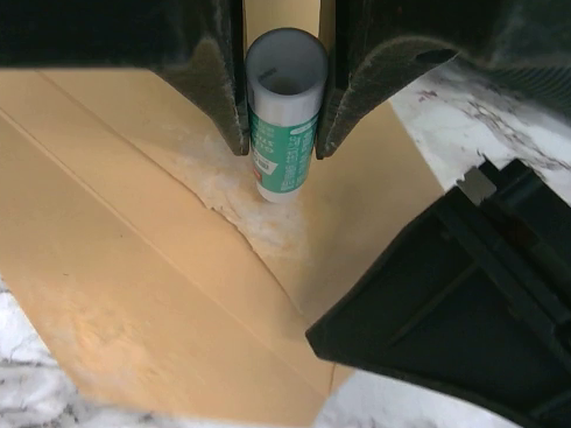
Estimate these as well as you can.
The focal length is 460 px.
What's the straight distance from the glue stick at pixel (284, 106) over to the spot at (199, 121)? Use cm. 12.8 cm
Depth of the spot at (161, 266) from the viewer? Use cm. 21.9 cm
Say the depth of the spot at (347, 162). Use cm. 25.3 cm
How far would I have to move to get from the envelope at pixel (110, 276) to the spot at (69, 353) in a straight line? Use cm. 3.9 cm
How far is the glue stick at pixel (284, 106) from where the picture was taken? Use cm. 10.9 cm
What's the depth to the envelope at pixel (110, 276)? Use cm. 21.1 cm
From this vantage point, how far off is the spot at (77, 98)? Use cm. 21.4 cm
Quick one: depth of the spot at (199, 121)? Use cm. 22.8 cm
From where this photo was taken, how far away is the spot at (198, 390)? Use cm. 21.8 cm
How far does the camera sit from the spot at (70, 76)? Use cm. 21.5 cm
